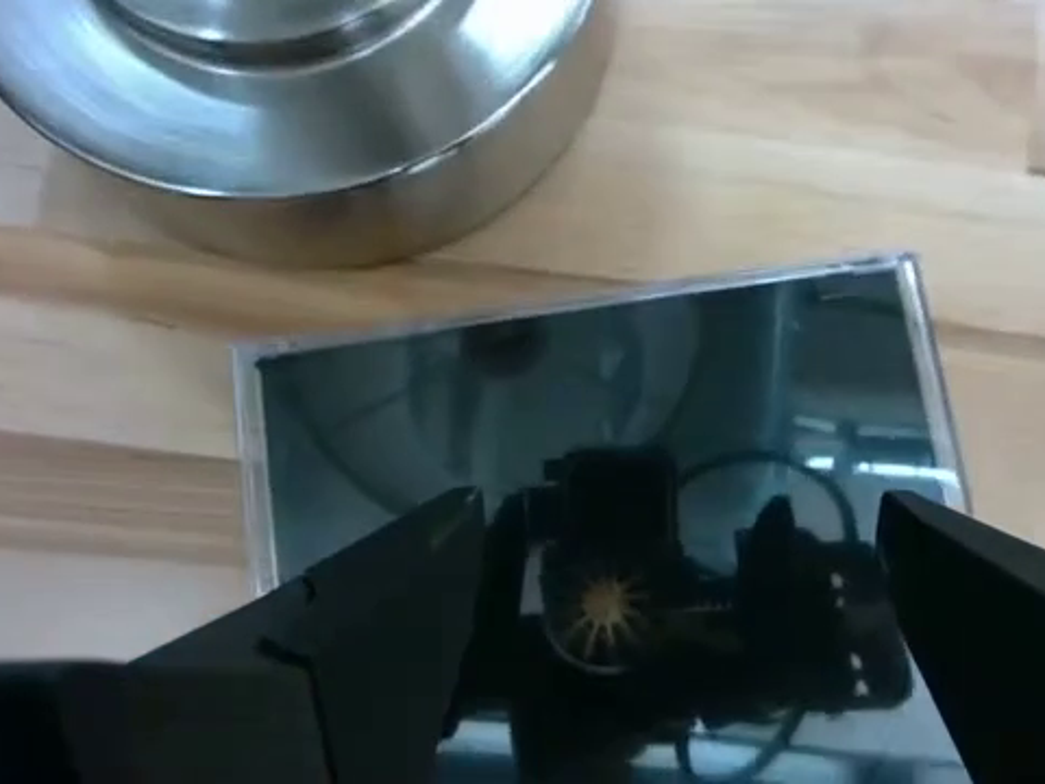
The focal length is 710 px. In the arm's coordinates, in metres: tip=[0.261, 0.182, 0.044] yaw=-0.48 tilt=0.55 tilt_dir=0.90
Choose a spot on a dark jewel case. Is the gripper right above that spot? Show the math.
Dark jewel case: pixel (597, 467)
Where the gripper would land: (647, 524)
Offset right in the picture ≈ -0.011 m
Offset up in the picture ≈ 0.012 m
Picture right, in the arm's axes = (cos(yaw), sin(yaw)) = (cos(-0.48), sin(-0.48)) = (0.887, -0.462)
Picture up, in the arm's axes = (-sin(yaw), cos(yaw)) = (0.462, 0.887)
Move = offset right × picture right + offset up × picture up = -0.011 × (0.887, -0.462) + 0.012 × (0.462, 0.887) = (-0.004, 0.016) m
Goal = tip + move = (0.261, 0.182) + (-0.004, 0.016) = (0.257, 0.198) m
Length of the move = √((-0.004)² + 0.016²) = 0.016 m
Lined up (within 0.02 m)? 0.016 < 0.02, so yes
